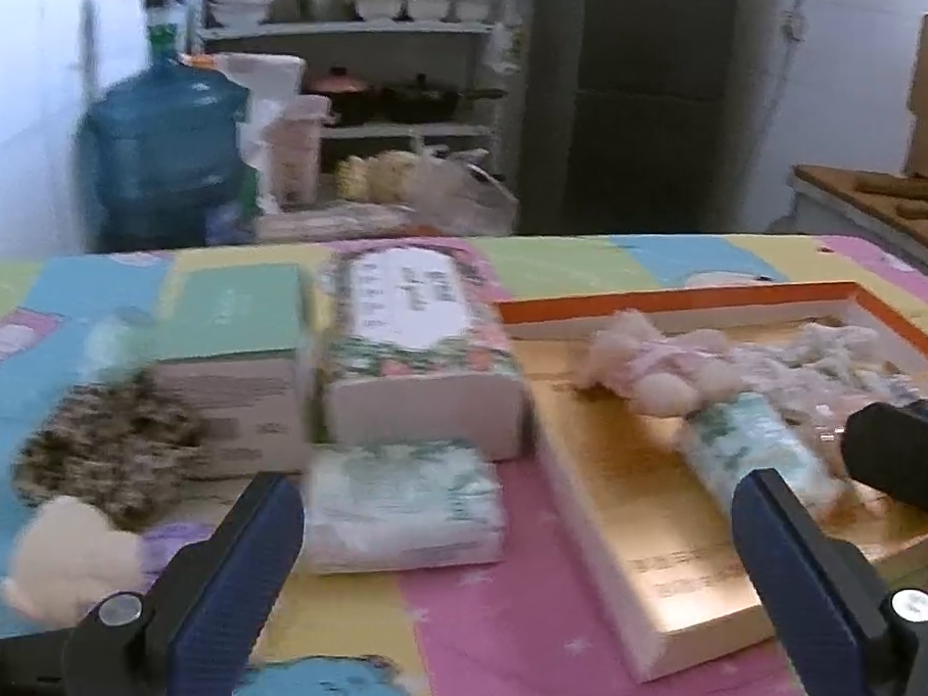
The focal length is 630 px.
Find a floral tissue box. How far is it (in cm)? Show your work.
Pixel: (416, 360)
Endpoints: (328, 339), (514, 360)
Span in pixels = √((514 - 328)² + (360 - 339)²) = 187 px
Real span ≈ 8.3 cm
Depth = focal length × real span / span in pixels = 630 × 8.3 / 187 = 28.0 cm
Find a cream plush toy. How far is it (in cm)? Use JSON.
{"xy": [666, 374], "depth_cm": 27.4}
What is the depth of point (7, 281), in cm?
39.2
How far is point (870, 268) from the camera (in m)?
0.578
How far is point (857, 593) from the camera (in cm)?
7.2
